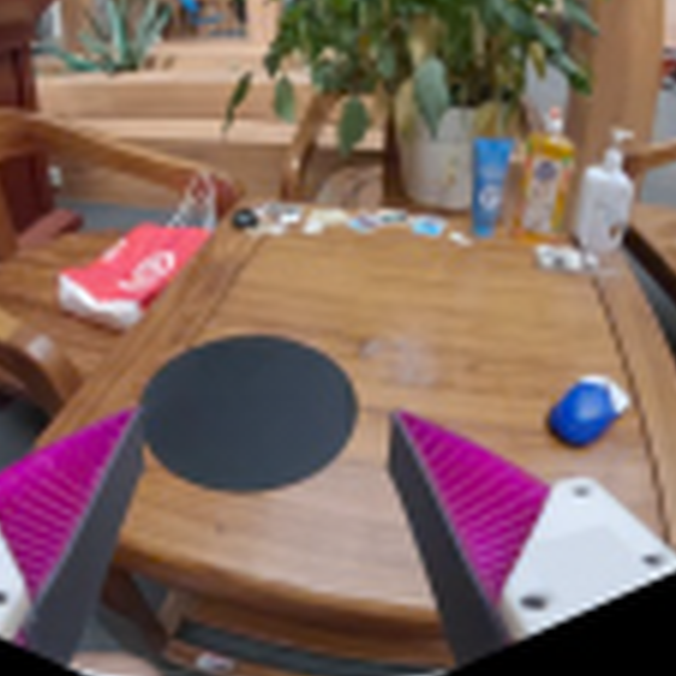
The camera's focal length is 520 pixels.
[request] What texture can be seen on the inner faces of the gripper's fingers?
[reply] The inner faces have a ridged texture of parallel lines.
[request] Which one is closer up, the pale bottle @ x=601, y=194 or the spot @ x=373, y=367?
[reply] spot @ x=373, y=367
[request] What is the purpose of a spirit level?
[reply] A spirit level is used to check whether a surface is perfectly horizontal or vertical.
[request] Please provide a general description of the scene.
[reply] A gripper is positioned over a wooden table that holds a dark round mat, a small blue object and several bottles and tubes near the far edge. A red and white bag lies on a wooden seat to the left. A leafy potted plant stands behind the table.
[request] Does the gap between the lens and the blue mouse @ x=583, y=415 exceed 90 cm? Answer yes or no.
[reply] no
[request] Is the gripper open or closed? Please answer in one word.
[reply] Open
